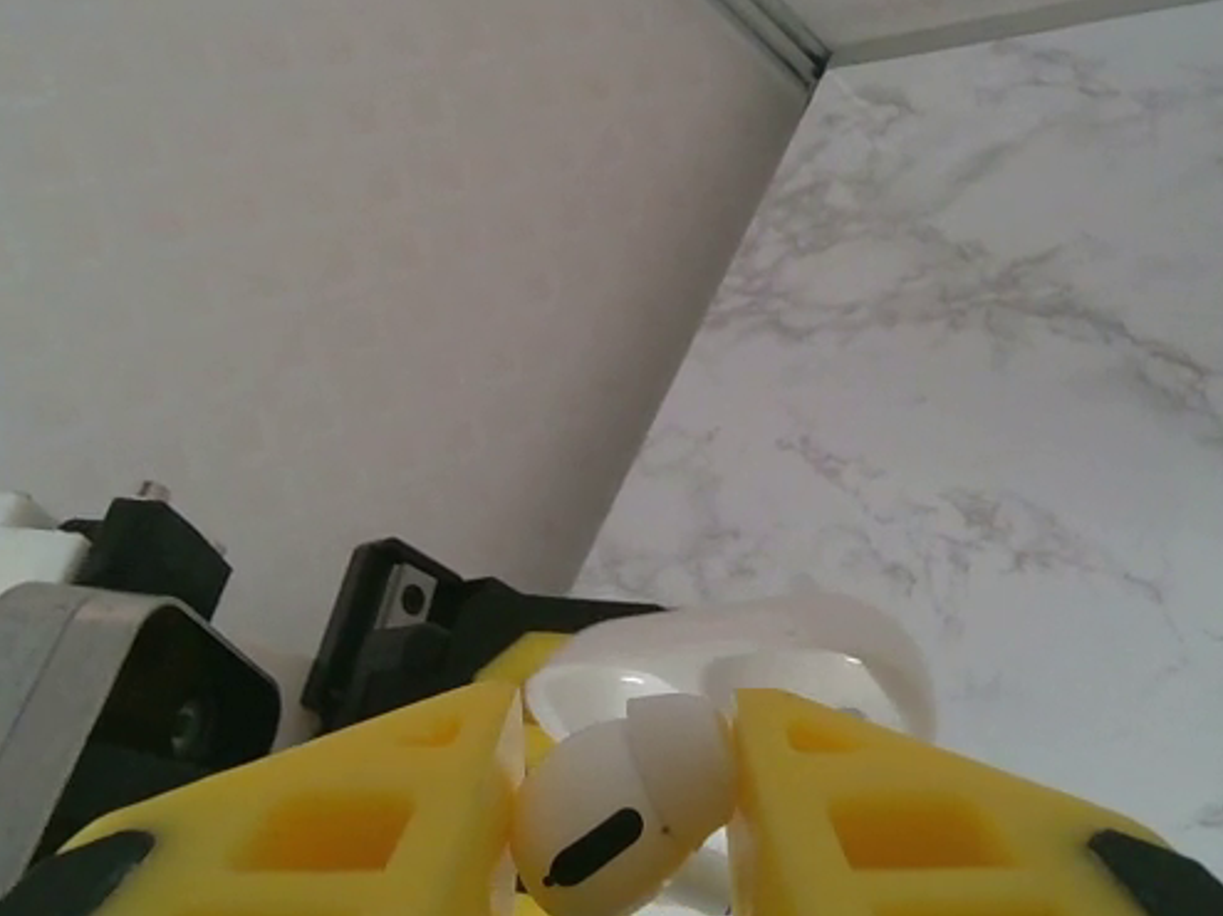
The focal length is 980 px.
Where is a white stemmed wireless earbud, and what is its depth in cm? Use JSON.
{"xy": [632, 790], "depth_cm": 8.2}
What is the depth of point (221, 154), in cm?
63.7
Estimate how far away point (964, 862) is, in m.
0.069
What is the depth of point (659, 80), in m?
0.833
